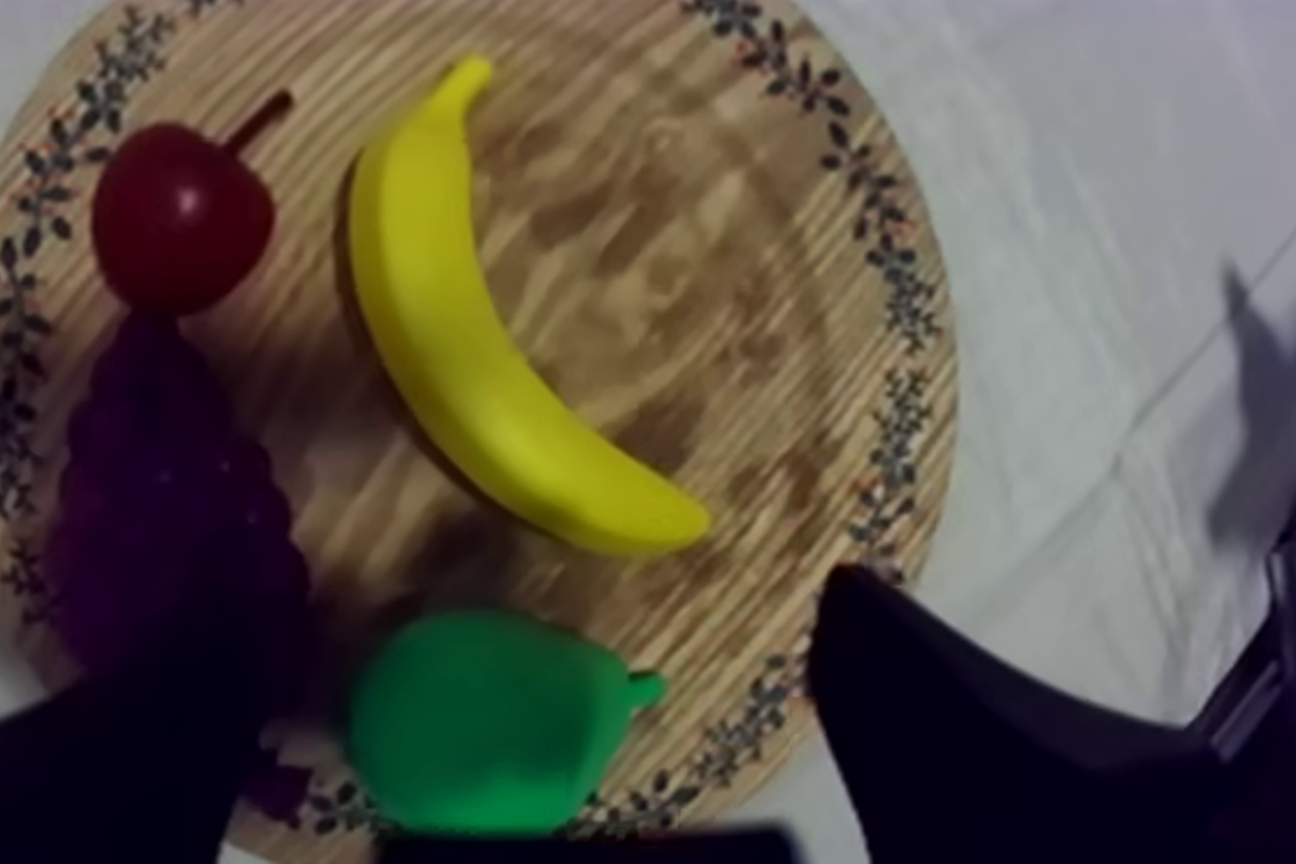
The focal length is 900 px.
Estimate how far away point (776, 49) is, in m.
0.28
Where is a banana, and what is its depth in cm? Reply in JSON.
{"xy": [493, 363], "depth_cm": 23.8}
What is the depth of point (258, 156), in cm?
25.0
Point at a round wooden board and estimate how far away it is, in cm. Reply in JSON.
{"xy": [797, 296], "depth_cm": 28.6}
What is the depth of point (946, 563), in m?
0.31
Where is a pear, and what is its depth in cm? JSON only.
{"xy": [481, 718], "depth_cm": 21.9}
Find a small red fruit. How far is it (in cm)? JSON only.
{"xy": [177, 217], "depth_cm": 21.2}
